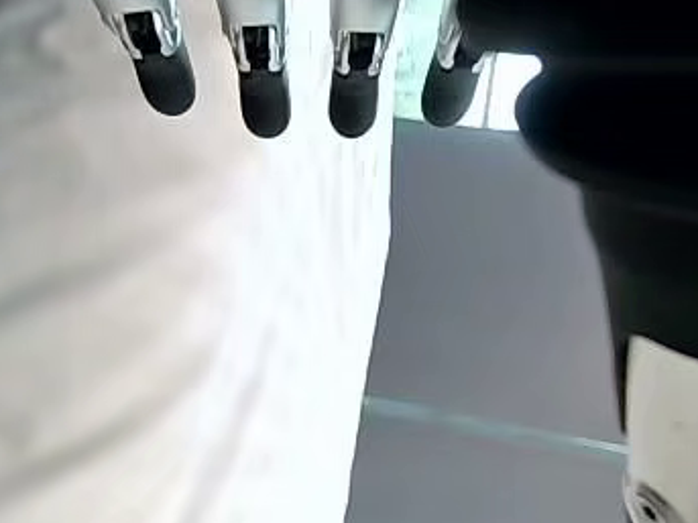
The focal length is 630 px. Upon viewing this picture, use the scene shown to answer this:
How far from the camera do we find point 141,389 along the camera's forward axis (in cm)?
30.1

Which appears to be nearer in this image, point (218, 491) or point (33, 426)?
point (33, 426)

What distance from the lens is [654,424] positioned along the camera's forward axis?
0.104 m

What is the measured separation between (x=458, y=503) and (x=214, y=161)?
99.9cm

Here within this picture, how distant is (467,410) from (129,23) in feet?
4.242

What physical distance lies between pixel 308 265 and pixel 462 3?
0.353m

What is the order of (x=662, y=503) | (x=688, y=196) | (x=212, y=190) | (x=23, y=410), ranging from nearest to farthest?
(x=688, y=196)
(x=662, y=503)
(x=23, y=410)
(x=212, y=190)

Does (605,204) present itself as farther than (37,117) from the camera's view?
No

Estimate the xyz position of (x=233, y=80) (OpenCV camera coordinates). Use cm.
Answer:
(-6.5, -10.1, 35.6)

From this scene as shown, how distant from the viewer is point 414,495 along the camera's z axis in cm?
117.1

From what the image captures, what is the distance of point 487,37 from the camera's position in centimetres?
7.2

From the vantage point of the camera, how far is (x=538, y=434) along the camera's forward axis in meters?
1.287

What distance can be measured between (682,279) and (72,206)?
10.78 inches

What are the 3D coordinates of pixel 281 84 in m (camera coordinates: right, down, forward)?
(-0.018, -0.048, 0.173)

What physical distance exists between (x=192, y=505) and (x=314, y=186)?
21.0 centimetres

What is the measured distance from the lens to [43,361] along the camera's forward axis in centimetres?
27.5

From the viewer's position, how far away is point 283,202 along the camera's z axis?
0.395 meters

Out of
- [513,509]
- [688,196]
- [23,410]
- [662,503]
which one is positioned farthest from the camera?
[513,509]

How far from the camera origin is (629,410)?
0.355ft

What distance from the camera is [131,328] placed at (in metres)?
0.300

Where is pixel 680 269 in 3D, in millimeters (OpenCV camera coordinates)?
(42, 1, 80)

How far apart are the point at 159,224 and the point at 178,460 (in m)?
0.117
